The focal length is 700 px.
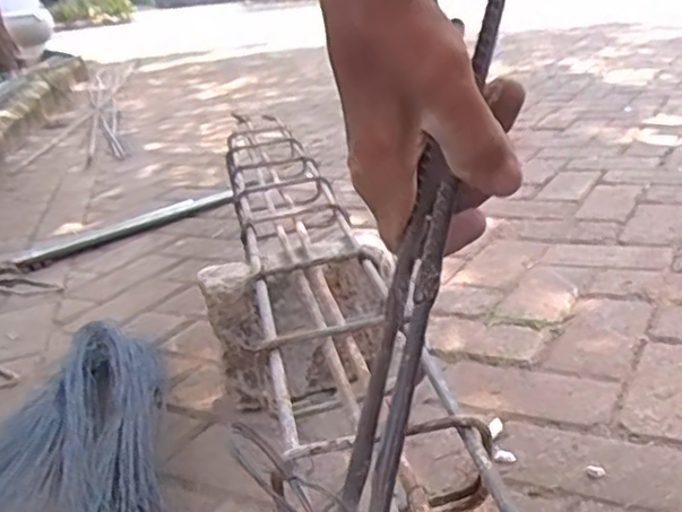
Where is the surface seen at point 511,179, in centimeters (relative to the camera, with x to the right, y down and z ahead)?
(7.8, -3.4, 31.7)

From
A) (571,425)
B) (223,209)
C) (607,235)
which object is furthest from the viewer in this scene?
(223,209)

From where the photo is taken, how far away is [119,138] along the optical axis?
2469mm

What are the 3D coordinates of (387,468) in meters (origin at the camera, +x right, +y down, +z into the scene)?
(0.020, 0.090, 0.287)

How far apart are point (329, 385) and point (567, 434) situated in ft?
0.89

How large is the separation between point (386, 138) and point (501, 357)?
55.2 centimetres

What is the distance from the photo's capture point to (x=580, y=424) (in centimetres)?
67.3

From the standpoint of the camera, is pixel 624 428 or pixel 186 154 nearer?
pixel 624 428

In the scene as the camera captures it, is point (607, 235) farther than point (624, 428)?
Yes

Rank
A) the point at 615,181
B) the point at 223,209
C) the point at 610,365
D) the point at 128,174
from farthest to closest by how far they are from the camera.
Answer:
the point at 128,174 → the point at 223,209 → the point at 615,181 → the point at 610,365

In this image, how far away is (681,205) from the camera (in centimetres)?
118.4

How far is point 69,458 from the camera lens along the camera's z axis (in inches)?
27.99

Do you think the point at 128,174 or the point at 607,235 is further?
the point at 128,174

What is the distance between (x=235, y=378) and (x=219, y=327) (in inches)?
2.32

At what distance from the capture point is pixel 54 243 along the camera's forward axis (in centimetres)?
141.0

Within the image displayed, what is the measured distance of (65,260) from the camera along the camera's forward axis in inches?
51.50

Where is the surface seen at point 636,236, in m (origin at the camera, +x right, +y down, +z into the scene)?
(0.481, -0.031, 1.110)

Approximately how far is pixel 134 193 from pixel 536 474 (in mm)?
1335

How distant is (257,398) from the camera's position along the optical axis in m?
0.77

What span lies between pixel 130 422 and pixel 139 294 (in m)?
0.45

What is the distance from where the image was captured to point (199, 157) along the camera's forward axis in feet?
6.69

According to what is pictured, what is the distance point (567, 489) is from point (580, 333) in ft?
0.94

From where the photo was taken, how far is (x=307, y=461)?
427 mm
